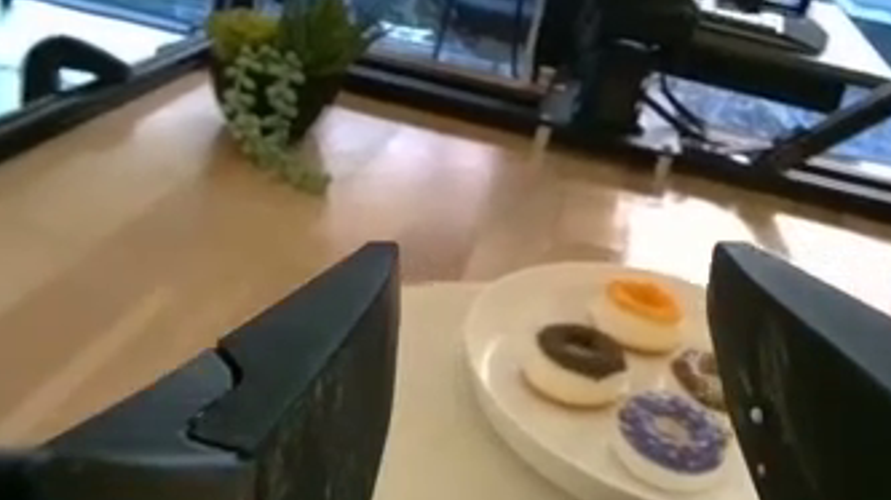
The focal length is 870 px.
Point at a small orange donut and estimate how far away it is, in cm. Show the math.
Pixel: (640, 298)
Endpoints: (608, 286), (681, 311)
Size in the image = √((681 − 608)² + (311 − 286)²) = 77 px
True size ≈ 4.1 cm
Distance from the camera = focal length × true size ÷ size in the image = 870 × 4.1 ÷ 77 = 46.3 cm
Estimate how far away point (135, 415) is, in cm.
6.2
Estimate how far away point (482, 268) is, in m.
0.524
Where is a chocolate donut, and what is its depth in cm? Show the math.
Pixel: (579, 348)
Endpoints: (541, 329), (624, 370)
Size in the image = √((624 − 541)² + (370 − 329)²) = 93 px
True size ≈ 4.5 cm
Distance from the camera = focal length × true size ÷ size in the image = 870 × 4.5 ÷ 93 = 42.1 cm
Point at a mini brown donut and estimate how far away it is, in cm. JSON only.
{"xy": [694, 364], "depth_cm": 42.9}
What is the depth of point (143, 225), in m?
0.492
